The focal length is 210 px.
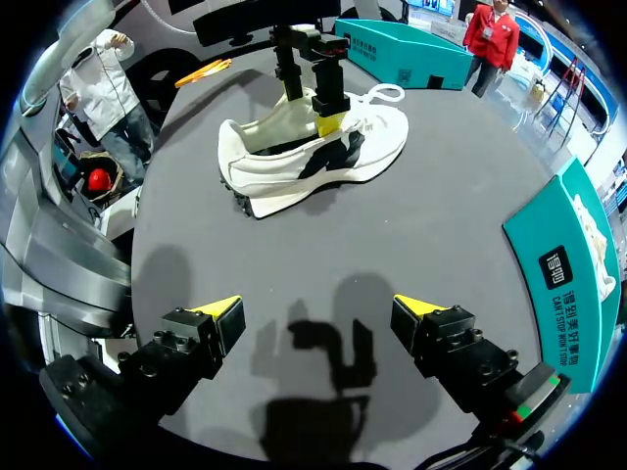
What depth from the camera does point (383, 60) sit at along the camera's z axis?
367 mm

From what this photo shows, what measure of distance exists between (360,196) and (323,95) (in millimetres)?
146

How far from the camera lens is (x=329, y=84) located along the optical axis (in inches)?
6.31

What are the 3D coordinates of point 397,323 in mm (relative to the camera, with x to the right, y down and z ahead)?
(45, 54, 100)

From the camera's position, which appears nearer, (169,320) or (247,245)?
(169,320)

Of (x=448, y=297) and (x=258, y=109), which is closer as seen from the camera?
(x=448, y=297)

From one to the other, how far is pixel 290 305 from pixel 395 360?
13.7cm

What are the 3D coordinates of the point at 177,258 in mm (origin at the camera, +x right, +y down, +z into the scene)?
(-204, 48, 256)

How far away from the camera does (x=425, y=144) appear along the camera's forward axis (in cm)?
31.8

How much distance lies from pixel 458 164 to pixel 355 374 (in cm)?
36.2

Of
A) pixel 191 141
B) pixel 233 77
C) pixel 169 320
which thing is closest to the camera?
pixel 169 320

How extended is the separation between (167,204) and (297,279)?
275 mm

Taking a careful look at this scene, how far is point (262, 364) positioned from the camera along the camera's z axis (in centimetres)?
19.2

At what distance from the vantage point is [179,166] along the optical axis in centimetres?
34.2

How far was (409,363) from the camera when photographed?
179mm

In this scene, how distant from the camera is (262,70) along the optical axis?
51.7 cm

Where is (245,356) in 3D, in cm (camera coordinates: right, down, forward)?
(-8.1, 15.1, 19.7)

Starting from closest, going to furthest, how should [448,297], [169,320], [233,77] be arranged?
[169,320], [448,297], [233,77]

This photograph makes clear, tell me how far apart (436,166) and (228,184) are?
0.32m

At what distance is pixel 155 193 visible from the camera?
1.049ft

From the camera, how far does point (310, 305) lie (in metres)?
0.22

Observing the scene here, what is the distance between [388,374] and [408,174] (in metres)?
0.28
